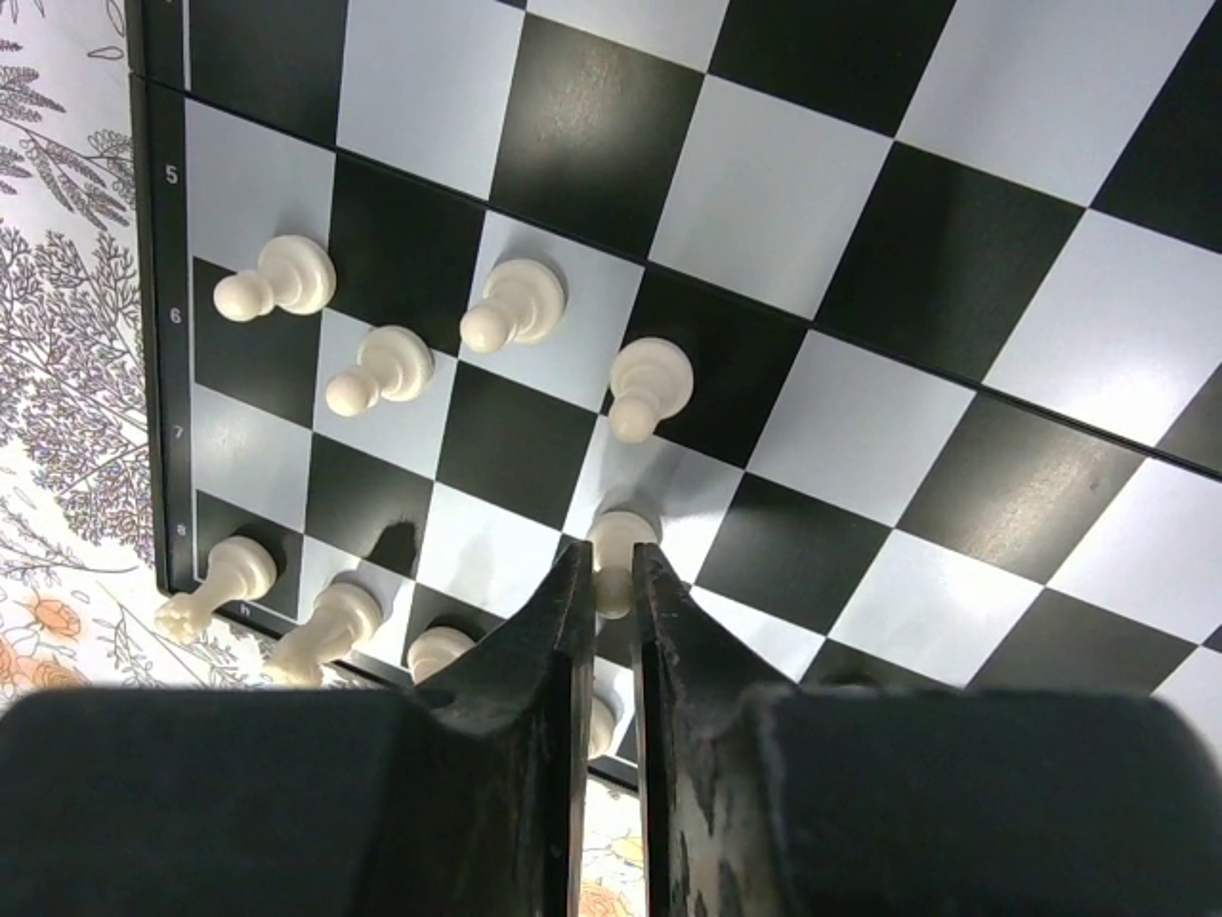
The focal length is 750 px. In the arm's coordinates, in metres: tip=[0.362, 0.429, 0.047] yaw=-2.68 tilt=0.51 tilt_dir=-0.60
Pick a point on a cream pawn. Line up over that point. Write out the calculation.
Cream pawn: pixel (621, 535)
Spot straight below the gripper: (615, 553)
Gap right in the image: about 0.000 m
Gap up in the image: about 0.001 m
Image right, in the arm's axes = (cos(yaw), sin(yaw)) = (cos(-2.68), sin(-2.68)) = (-0.895, -0.445)
Image up, in the arm's axes = (-sin(yaw), cos(yaw)) = (0.445, -0.895)
Move = gap right * image right + gap up * image up = 0.000 * (-0.895, -0.445) + 0.001 * (0.445, -0.895) = (0.000, -0.001) m
Target = tip + move = (0.362, 0.429) + (0.000, -0.001) = (0.362, 0.428) m
Length of the move = sqrt(0.000^2 + (-0.001)^2) = 0.001 m
Lined up to begin with (within 0.02 m)? 0.001 < 0.02, so yes
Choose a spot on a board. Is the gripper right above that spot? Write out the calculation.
Board: pixel (917, 230)
Spot straight below the gripper: (615, 553)
Gap right in the image: about 0.050 m
Gap up in the image: about 0.064 m
Image right, in the arm's axes = (cos(yaw), sin(yaw)) = (cos(-2.68), sin(-2.68)) = (-0.895, -0.445)
Image up, in the arm's axes = (-sin(yaw), cos(yaw)) = (0.445, -0.895)
Move = gap right * image right + gap up * image up = 0.050 * (-0.895, -0.445) + 0.064 * (0.445, -0.895) = (-0.016, -0.080) m
Target = tip + move = (0.362, 0.429) + (-0.016, -0.080) = (0.346, 0.349) m
Length of the move = sqrt((-0.016)^2 + (-0.080)^2) = 0.082 m
Lined up (within 0.02 m)? 0.082 >= 0.02, so no
